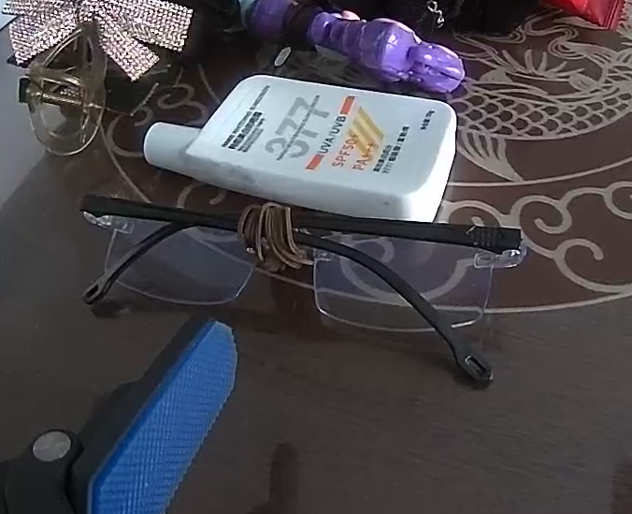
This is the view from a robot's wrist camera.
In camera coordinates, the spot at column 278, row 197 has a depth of 7.5 in.
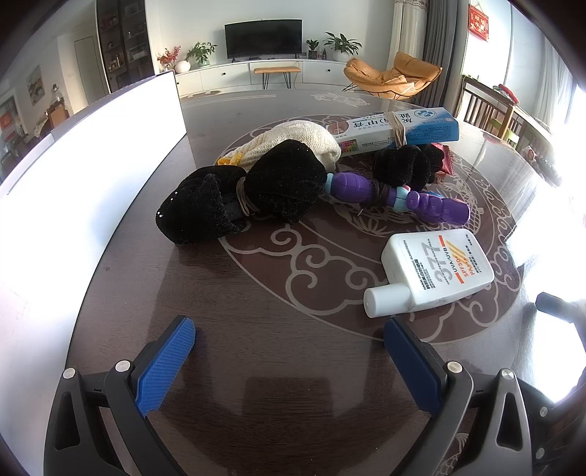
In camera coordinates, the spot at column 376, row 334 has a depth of 4.1 in.
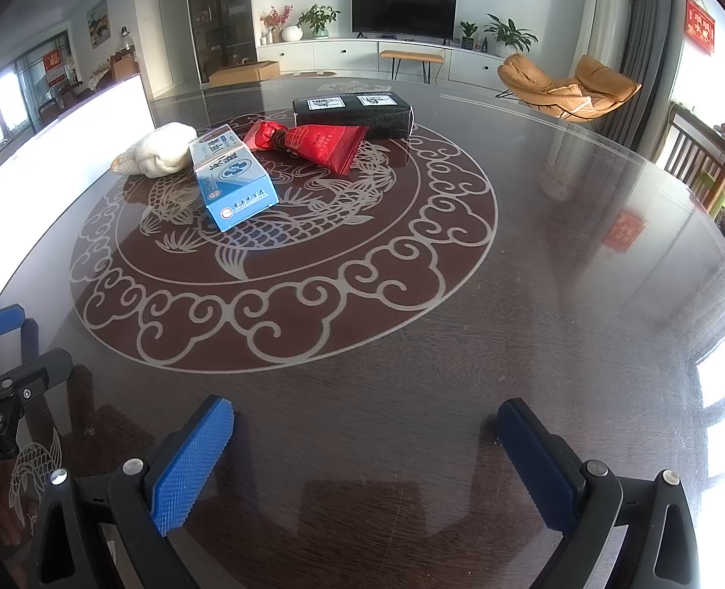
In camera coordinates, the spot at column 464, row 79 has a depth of 79.9 in.
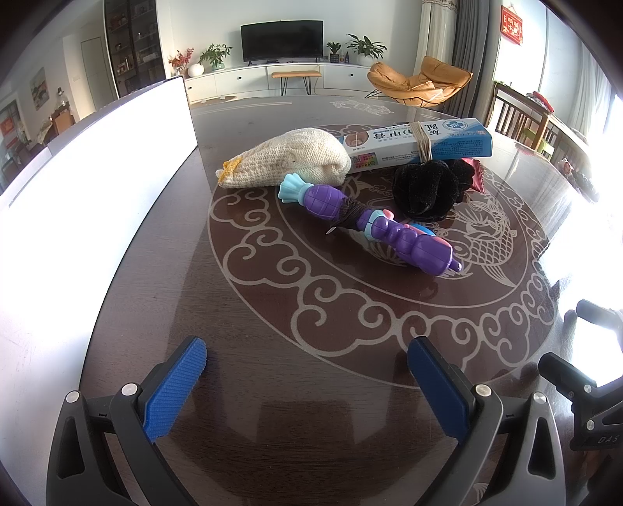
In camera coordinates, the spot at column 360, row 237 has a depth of 6.2 in.
